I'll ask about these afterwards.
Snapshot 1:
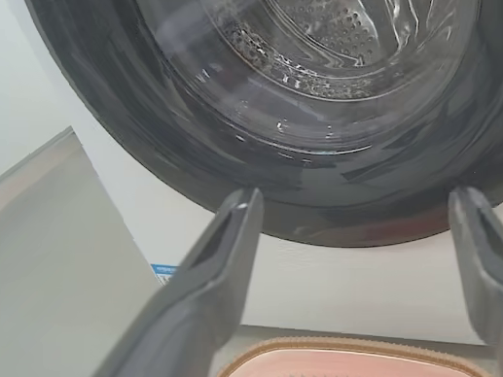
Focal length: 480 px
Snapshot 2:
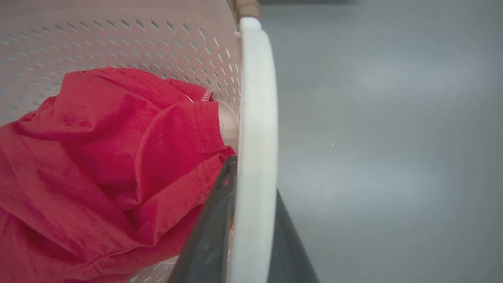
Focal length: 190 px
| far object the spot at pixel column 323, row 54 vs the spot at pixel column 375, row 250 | spot at pixel column 323, row 54 |
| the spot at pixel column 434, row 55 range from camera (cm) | 20.9 |
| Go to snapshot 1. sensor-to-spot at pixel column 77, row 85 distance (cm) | 52.9 |
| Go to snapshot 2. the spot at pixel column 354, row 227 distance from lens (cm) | 19.2 |
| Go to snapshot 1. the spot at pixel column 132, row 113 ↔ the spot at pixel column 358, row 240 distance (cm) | 26.1 |
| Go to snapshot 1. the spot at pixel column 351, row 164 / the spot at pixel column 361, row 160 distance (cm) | 1.1 |
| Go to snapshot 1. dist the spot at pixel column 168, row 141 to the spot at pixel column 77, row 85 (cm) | 10.1 |
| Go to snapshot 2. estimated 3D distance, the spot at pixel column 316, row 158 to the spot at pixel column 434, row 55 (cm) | 18.0 |
